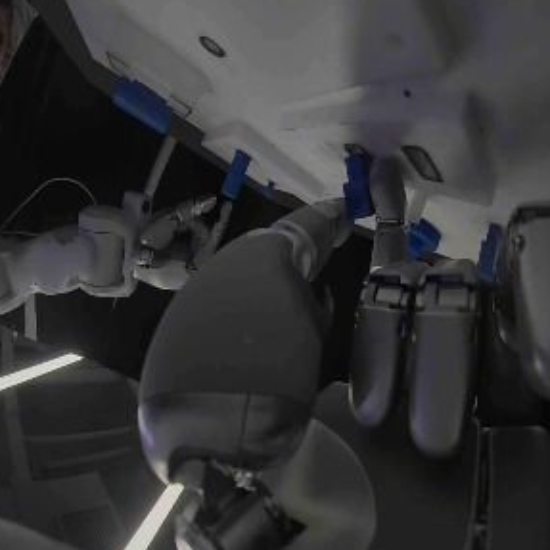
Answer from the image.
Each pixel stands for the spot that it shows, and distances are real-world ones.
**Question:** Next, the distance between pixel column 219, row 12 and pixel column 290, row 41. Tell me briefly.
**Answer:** About 28 mm, straight-line.

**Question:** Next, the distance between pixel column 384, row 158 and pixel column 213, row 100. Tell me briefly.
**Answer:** About 146 mm, straight-line.

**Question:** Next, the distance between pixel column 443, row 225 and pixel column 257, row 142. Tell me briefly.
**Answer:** About 160 mm, straight-line.

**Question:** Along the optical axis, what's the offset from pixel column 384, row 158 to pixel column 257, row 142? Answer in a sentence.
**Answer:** It's 105 mm deeper.

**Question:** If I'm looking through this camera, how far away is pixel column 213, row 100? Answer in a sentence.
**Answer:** The camera is 185 mm from pixel column 213, row 100.

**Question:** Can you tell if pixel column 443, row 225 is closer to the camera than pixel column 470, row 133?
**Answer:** nope

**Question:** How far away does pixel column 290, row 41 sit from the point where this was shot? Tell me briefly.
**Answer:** Roughly 68 mm.

